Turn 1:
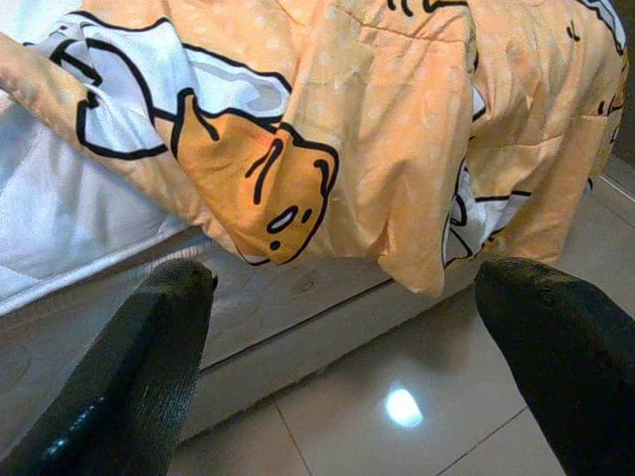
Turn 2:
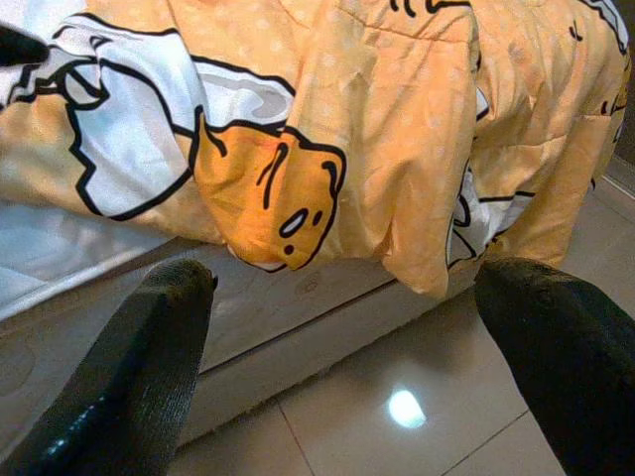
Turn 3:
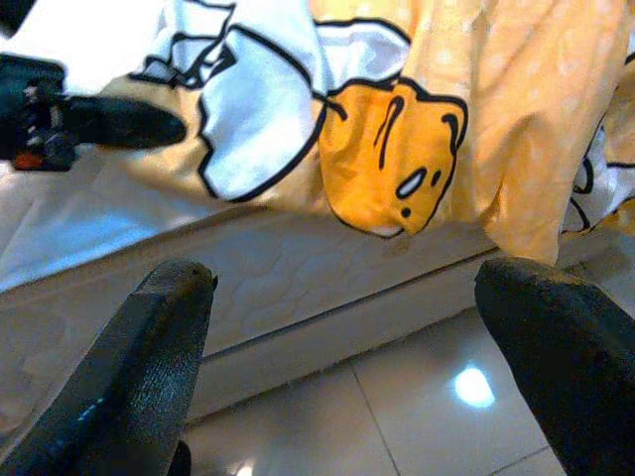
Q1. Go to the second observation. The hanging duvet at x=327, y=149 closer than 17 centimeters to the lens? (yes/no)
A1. No

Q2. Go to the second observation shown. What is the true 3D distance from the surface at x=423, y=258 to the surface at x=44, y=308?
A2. Roughly 31.7 centimeters

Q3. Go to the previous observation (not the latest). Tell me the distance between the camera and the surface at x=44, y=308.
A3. Roughly 29.0 centimeters

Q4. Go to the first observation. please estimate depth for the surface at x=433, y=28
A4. Roughly 35.7 centimeters

